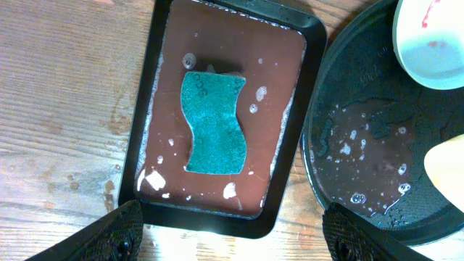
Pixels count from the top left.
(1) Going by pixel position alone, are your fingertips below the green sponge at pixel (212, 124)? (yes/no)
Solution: Yes.
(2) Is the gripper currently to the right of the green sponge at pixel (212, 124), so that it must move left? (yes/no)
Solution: Yes.
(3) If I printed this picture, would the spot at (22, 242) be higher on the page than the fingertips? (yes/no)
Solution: No.
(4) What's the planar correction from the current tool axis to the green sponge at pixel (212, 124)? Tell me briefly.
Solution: Shift 0.9 in to the left and 1.6 in down.
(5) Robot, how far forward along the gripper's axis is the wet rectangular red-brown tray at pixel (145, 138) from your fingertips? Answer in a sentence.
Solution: The wet rectangular red-brown tray at pixel (145, 138) is 7.2 in ahead.
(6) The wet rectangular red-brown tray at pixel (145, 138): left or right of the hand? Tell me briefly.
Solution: Hmm, left.
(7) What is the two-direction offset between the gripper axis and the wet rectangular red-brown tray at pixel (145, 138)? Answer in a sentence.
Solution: It's 4.2 in to the left and 2.4 in down in the gripper's frame.
